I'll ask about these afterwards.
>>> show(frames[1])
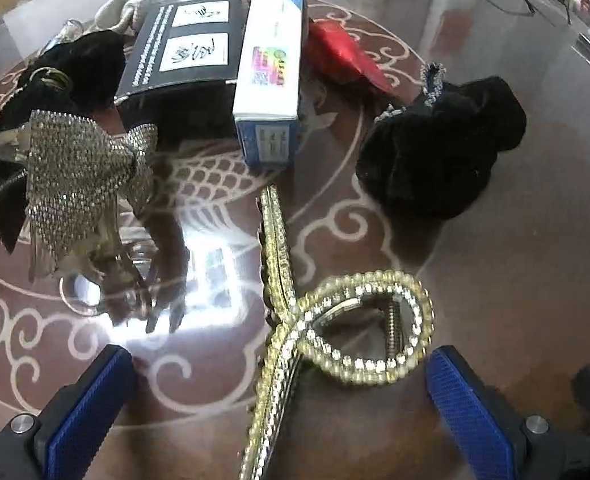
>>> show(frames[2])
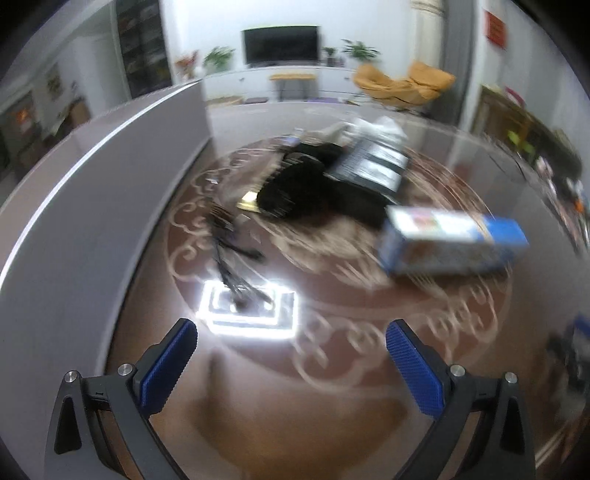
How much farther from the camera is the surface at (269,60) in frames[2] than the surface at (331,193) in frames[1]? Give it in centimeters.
177.4 centimetres.
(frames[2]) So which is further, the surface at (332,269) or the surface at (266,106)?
The surface at (266,106).
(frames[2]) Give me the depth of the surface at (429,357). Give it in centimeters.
7.0 centimetres.
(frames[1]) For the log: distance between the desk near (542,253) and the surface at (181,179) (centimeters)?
16.9 centimetres.
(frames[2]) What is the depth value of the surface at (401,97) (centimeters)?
126.6 centimetres.
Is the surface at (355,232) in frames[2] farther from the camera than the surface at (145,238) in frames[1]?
Yes.
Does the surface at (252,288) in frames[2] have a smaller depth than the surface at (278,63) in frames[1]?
No.
